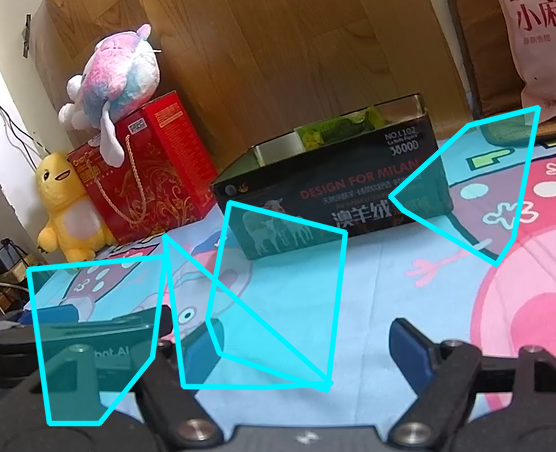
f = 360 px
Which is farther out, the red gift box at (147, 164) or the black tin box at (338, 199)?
red gift box
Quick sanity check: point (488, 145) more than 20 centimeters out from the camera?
Yes
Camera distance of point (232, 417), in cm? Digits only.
20.0
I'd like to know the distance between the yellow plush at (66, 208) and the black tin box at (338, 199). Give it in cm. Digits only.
53.6
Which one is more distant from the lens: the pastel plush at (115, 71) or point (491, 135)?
pastel plush at (115, 71)
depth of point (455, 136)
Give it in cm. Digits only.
44.6
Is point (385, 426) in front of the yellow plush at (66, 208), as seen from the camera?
Yes
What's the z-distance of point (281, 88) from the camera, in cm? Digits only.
53.4
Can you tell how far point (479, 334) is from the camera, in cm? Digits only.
17.0
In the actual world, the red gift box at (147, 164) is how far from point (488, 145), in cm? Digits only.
48.1
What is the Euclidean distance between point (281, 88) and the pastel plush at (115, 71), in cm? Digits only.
25.4
